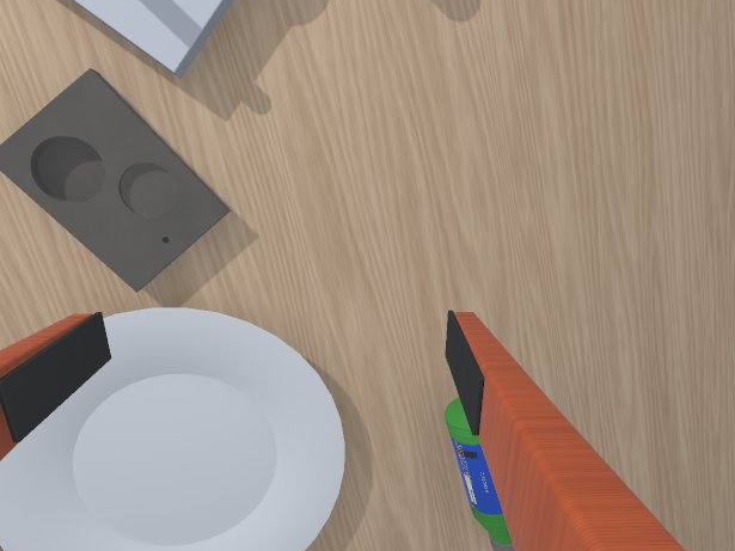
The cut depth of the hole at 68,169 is 9mm.
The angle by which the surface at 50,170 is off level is 0°.
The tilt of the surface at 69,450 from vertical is 75°.
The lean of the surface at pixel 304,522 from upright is 82°.
